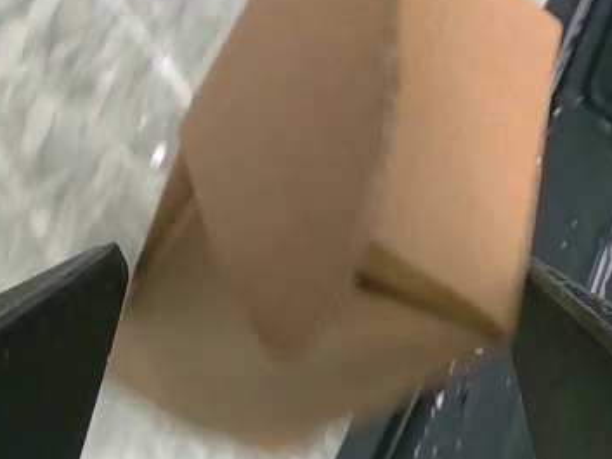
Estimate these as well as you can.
What distance separates the surface at (597, 239) from the camera in inches?
Answer: 14.8 inches
Under 10 inches from the camera, the surface at (491, 205)? (Y/N)
Answer: Y
Let me check the distance from the surface at (585, 181) to the surface at (335, 340). In inches, please.
Answer: 12.1 inches
Let me check the distance from the surface at (184, 35) to the surface at (467, 11). In inches, please.
Answer: 7.2 inches
the camera and the surface at (585, 181) more than 6 inches apart? (Y/N)
Answer: Y
depth from camera for the surface at (314, 392)
In inches, please.
Answer: 5.3 inches
